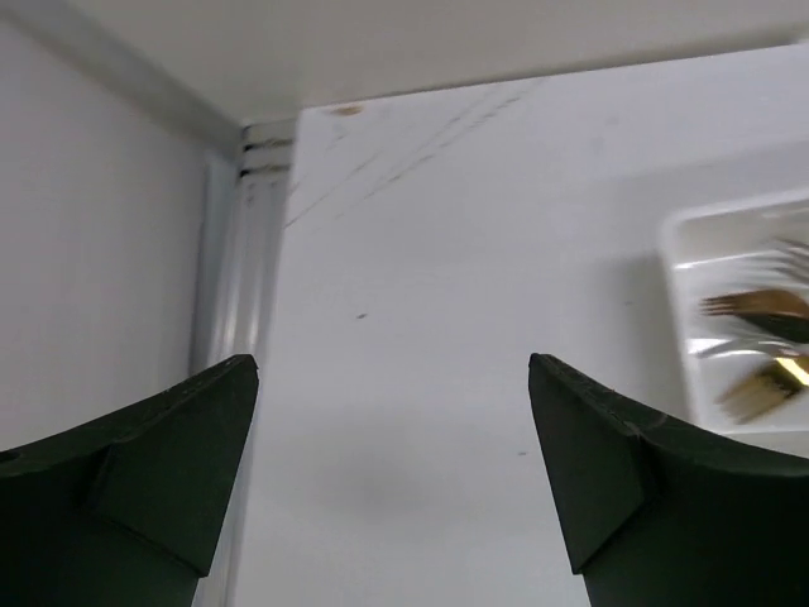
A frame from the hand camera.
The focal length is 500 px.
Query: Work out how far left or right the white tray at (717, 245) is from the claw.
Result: 8.4 inches to the right
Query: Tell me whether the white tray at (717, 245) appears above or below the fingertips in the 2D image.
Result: above
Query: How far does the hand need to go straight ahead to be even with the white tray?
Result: 6.2 inches
